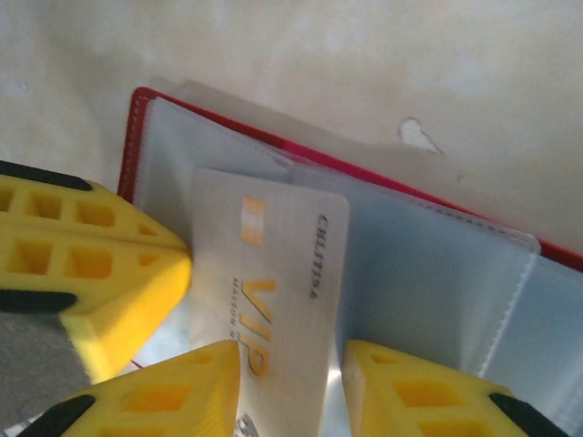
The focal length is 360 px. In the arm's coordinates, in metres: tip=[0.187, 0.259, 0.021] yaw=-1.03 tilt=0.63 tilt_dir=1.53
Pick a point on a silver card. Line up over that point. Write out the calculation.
Silver card: at (282, 264)
Where the gripper would land: (294, 357)
Error right in the image: about 0.001 m
Error up in the image: about 0.027 m
Image right, in the arm's axes = (cos(yaw), sin(yaw)) = (cos(-1.03), sin(-1.03)) = (0.515, -0.857)
Image up, in the arm's axes = (-sin(yaw), cos(yaw)) = (0.857, 0.515)
Move = error right * image right + error up * image up = 0.001 * (0.515, -0.857) + 0.027 * (0.857, 0.515) = (0.024, 0.013) m
Target = tip + move = (0.187, 0.259) + (0.024, 0.013) = (0.211, 0.272) m
Length of the move = sqrt(0.024^2 + 0.013^2) = 0.027 m
Lined up to begin with (within 0.02 m)? 0.027 >= 0.02, so no
